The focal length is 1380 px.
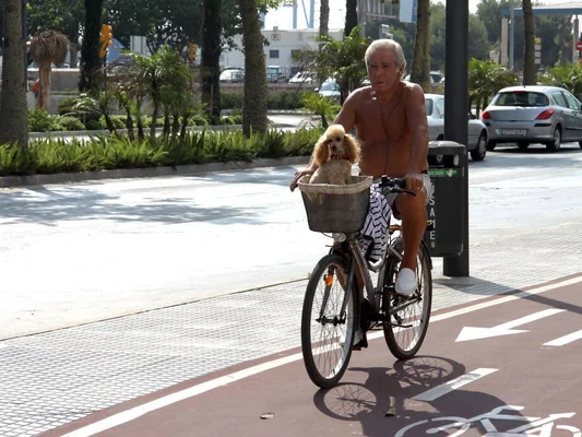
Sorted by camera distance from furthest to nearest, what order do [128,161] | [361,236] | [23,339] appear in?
[128,161]
[23,339]
[361,236]

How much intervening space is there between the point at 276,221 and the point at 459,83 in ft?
19.2

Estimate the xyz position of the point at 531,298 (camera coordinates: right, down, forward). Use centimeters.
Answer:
(172, 57, 984)

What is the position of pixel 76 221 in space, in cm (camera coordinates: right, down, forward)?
(-254, 3, 1630)

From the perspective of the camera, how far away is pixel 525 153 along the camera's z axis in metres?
32.8

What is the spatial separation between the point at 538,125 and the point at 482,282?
22531mm

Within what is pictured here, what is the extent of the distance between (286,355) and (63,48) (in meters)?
42.4

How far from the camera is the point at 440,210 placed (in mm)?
10571

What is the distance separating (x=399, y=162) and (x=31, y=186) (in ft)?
50.6

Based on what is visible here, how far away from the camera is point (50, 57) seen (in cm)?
4797

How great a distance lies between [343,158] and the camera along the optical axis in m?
6.65

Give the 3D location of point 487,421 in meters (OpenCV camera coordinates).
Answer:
(0.89, 0.92, 6.22)

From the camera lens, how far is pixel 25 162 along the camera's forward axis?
22342 mm

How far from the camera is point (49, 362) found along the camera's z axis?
7.60m

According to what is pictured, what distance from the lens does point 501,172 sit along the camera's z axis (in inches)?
1004

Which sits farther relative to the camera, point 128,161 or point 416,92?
point 128,161

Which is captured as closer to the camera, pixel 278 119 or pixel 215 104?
pixel 215 104

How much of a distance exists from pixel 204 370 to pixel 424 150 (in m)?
1.66

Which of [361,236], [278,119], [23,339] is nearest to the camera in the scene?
[361,236]

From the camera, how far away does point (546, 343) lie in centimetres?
810

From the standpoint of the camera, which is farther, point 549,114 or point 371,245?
point 549,114

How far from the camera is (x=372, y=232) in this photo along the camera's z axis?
274 inches

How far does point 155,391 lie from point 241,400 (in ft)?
1.60
